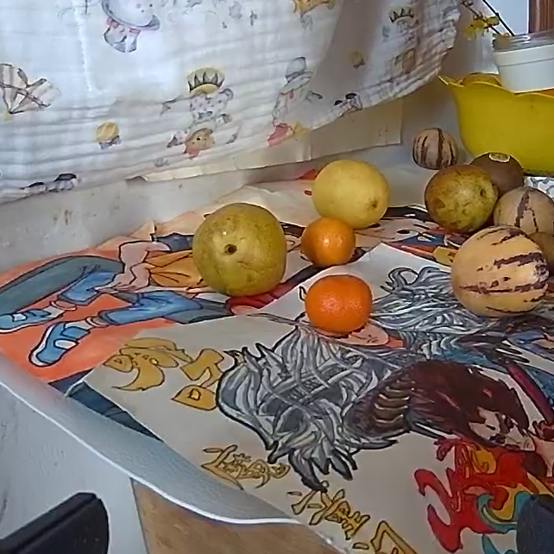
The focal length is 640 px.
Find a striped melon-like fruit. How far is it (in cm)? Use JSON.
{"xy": [496, 269], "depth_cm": 31.8}
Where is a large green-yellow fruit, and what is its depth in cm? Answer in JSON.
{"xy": [237, 246], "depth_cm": 33.5}
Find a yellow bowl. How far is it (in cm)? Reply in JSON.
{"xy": [549, 133], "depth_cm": 61.2}
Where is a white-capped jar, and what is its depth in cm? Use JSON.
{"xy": [530, 62], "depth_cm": 60.7}
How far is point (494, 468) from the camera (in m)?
0.21
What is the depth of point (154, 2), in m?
0.34
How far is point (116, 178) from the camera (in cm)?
40.0
